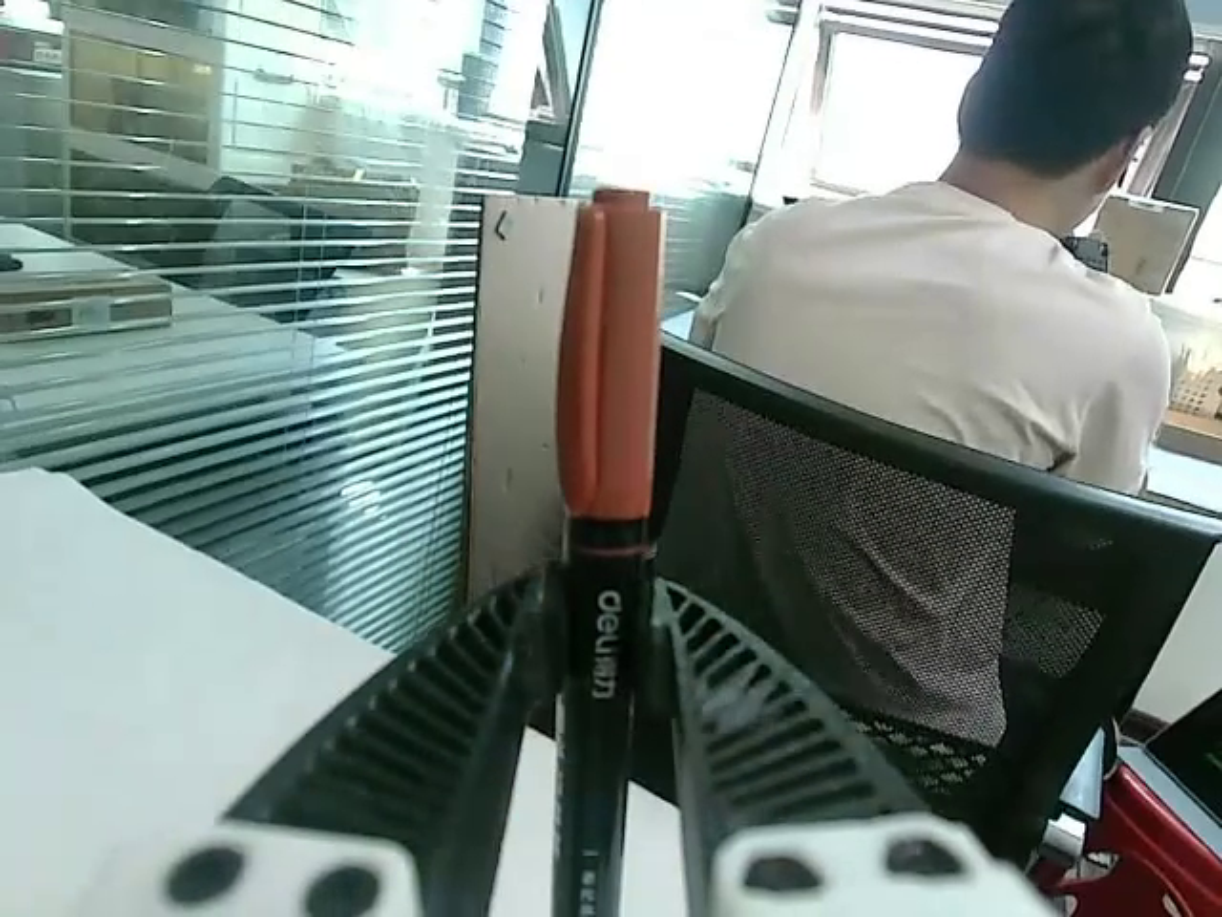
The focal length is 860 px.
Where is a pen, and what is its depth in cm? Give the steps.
Pixel: (608, 339)
Edge pixels: (566, 552), (650, 555)
Apparent span = sqrt((650 - 566)^2 + (555 - 552)^2) = 84 px
Physical span: about 1.3 cm
Depth = focal length * physical span / apparent span = 860 * 1.3 / 84 = 13.3 cm
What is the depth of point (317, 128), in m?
0.960
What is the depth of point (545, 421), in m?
1.289
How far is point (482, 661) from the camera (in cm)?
11.2
